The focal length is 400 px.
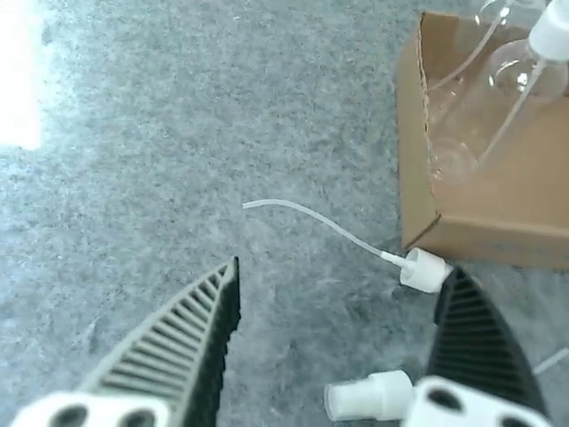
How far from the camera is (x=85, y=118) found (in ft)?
0.944

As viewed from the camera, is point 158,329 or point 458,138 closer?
point 158,329

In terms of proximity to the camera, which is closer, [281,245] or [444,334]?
[444,334]

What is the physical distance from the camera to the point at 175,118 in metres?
0.291

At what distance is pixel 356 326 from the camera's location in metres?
0.241

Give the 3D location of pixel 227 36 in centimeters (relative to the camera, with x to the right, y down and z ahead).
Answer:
(-4.7, -14.6, 32.8)

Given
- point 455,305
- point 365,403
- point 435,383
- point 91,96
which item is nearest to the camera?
point 435,383

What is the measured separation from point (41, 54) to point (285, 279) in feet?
0.842

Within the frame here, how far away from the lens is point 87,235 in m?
0.252

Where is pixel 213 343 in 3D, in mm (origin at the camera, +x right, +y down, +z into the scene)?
(-17, 31, 97)

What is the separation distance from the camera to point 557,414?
0.225 meters

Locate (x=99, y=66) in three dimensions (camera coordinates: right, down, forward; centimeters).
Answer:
(-14.2, -11.5, 30.8)

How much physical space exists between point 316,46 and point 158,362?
299mm

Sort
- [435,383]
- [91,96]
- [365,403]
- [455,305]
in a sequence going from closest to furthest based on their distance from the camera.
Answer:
[435,383]
[455,305]
[365,403]
[91,96]

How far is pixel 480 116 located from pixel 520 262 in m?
0.102

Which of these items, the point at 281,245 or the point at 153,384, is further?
the point at 281,245

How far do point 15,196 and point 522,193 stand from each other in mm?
351

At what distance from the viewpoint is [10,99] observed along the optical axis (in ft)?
0.959

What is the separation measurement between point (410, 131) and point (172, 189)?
16.5 cm

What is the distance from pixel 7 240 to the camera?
24.9cm

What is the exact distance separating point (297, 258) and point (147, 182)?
0.369ft

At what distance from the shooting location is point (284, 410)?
222mm

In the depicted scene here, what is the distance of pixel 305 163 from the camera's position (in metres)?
0.282
